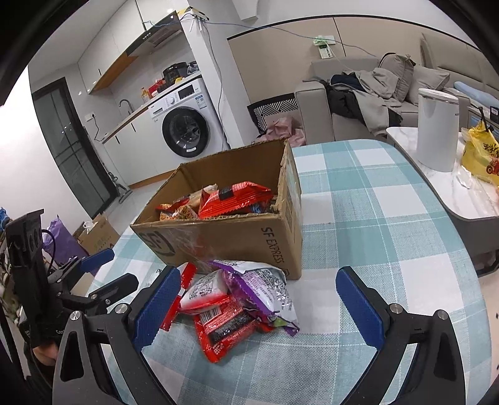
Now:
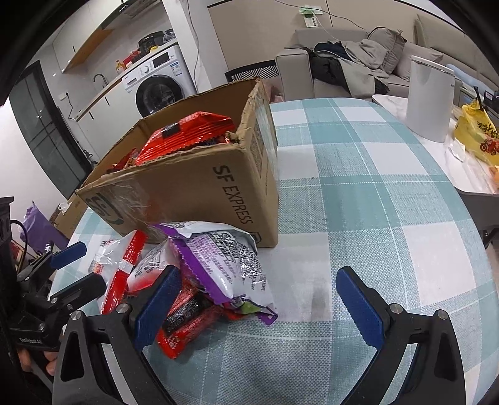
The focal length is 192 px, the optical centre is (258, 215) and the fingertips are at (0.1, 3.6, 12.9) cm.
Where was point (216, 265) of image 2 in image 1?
[262, 291]
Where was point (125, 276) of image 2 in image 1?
[179, 298]
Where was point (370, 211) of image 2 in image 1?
[374, 250]
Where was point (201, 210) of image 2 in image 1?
[246, 252]
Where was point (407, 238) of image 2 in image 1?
[402, 271]
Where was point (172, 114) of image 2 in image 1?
[212, 163]
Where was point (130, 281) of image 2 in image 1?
[183, 302]
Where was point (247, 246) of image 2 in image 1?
[279, 279]
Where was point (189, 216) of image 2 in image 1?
[237, 256]
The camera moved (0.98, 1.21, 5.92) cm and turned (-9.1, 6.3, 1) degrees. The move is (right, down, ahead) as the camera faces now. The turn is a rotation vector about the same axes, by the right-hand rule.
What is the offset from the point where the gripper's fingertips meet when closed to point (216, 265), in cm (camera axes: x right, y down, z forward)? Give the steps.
In image 1: (262, 291)
Lens distortion: too large to triangulate
Estimated depth ≈ 9.9 cm
Right of the camera = (x − centre x) × depth / focal length = (216 − 258) × 9.9 / 192 = -2.2 cm
Down from the camera = (y − centre y) × depth / focal length = (265 − 215) × 9.9 / 192 = 2.6 cm
Offset = (right, down, depth) − fingertips = (-2.2, 2.6, 9.9) − (0.1, 3.6, 12.9) = (-2.3, -1.0, -3.0) cm
Is that point where the fingertips would close? maybe
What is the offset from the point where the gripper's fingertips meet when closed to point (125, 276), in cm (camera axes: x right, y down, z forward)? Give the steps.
In image 1: (179, 298)
Lens distortion: too large to triangulate
Estimated depth ≈ 13.7 cm
Right of the camera ≈ -12.1 cm
Down from the camera ≈ 5.6 cm
Offset = (right, down, depth) − fingertips = (-12.1, 5.6, 13.7) − (0.1, 3.6, 12.9) = (-12.2, 2.0, 0.8) cm
Is that point where the fingertips would close? no
